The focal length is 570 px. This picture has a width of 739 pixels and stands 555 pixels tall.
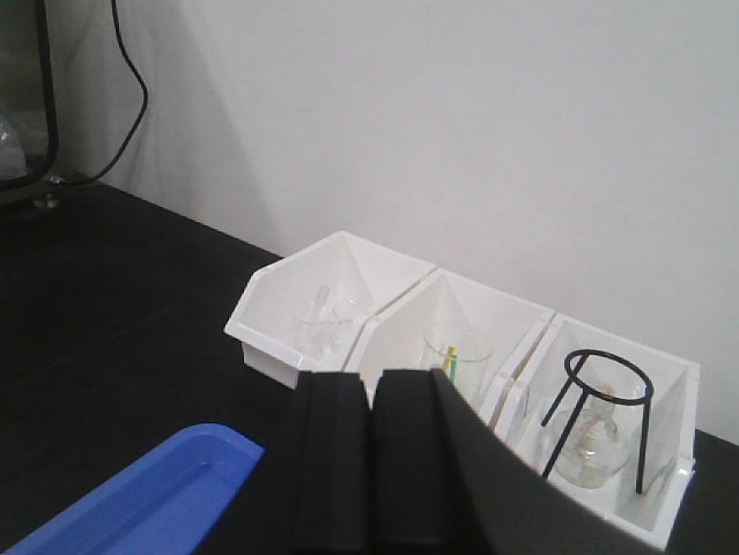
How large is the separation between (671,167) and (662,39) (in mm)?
135

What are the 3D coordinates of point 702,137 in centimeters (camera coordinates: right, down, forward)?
(35.3, -14.9, 60.7)

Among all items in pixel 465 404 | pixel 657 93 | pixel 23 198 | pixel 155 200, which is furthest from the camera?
pixel 155 200

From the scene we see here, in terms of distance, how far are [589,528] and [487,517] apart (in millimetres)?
12

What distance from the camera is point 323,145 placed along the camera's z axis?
33.81 inches

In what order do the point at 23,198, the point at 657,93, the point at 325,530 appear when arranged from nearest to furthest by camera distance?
the point at 325,530, the point at 657,93, the point at 23,198

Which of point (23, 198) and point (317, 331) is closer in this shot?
point (317, 331)

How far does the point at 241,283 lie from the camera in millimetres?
882

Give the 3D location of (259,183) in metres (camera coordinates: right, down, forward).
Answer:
(-0.183, -0.156, 0.952)

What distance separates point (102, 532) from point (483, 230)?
1.789 ft

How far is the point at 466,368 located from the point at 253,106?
55.3 centimetres

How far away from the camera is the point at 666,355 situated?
0.63 meters

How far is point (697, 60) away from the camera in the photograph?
587mm

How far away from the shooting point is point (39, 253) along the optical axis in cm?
89.4

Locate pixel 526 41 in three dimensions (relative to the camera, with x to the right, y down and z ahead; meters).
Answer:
(0.184, -0.277, 0.665)

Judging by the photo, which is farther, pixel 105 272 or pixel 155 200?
pixel 155 200

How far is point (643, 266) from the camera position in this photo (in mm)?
680

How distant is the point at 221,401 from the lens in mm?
642

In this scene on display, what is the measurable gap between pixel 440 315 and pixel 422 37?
359 mm

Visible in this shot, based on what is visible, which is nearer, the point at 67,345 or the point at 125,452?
the point at 125,452

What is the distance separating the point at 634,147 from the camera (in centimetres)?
64.4

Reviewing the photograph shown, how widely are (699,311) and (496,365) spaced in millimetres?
241

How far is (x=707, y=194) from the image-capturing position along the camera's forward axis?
2.042 feet
